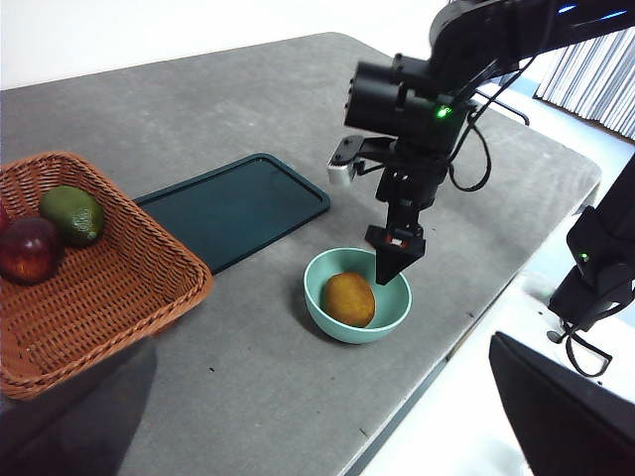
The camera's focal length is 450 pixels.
Quick check: width of the orange-brown fruit? Use a full sentence.
Answer: In reality, the orange-brown fruit is 5.7 centimeters wide.
ok so the plate and the mint-green bowl, which one is further away from the camera in this shot
Use a full sentence.
Answer: Checking the plate against the mint-green bowl, the farther from the camera turns out to be the plate.
